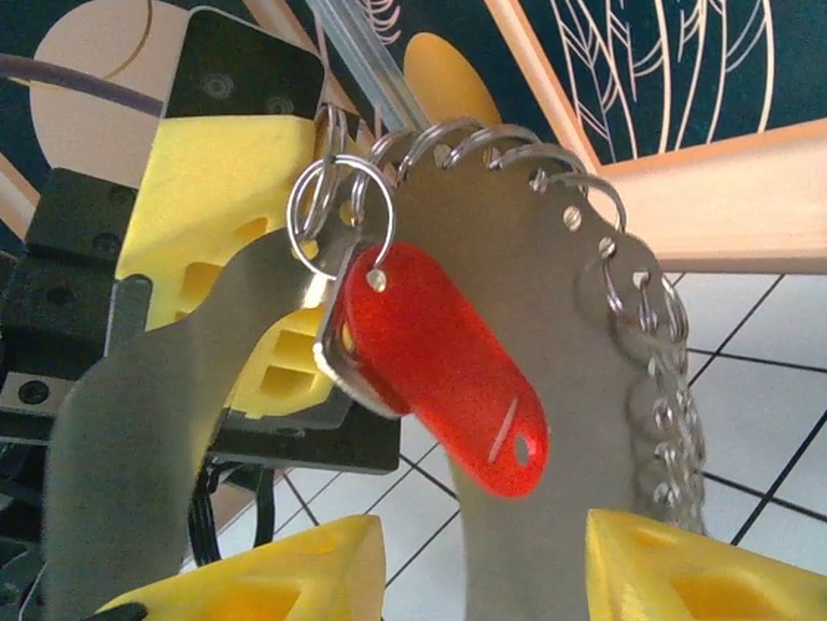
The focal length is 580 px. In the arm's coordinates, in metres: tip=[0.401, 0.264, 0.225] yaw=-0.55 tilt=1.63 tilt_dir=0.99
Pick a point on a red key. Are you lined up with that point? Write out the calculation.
Red key: pixel (442, 366)
Spot straight below the gripper: (484, 542)
Offset right in the picture ≈ 0.010 m (as if seen from straight overhead; perspective puts the point's pixel left of the landing spot)
Offset up in the picture ≈ 0.005 m
Picture right, in the arm's axes = (cos(yaw), sin(yaw)) = (cos(-0.55), sin(-0.55)) = (0.853, -0.523)
Picture up, in the arm's axes = (-sin(yaw), cos(yaw)) = (0.523, 0.853)
Move = offset right · picture right + offset up · picture up = 0.010 · (0.853, -0.523) + 0.005 · (0.523, 0.853) = (0.011, -0.001) m
Target = tip + move = (0.401, 0.264) + (0.011, -0.001) = (0.412, 0.263) m
Length of the move = √(0.011² + (-0.001)²) = 0.011 m
Lined up (within 0.02 m)? 0.011 < 0.02, so yes
